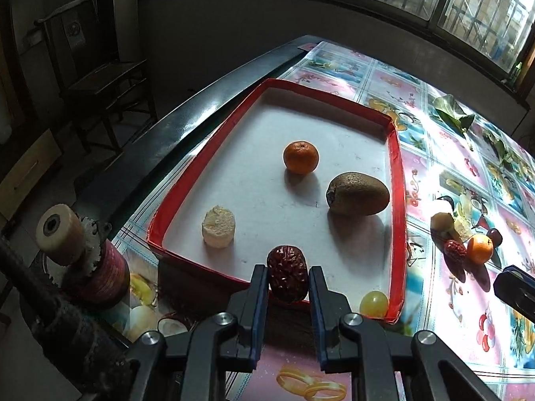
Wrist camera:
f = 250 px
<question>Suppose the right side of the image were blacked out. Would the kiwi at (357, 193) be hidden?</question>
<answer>yes</answer>
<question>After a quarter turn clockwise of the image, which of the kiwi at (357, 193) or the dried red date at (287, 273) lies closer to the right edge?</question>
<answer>the kiwi</answer>
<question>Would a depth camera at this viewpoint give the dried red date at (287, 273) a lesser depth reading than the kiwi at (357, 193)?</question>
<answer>yes</answer>
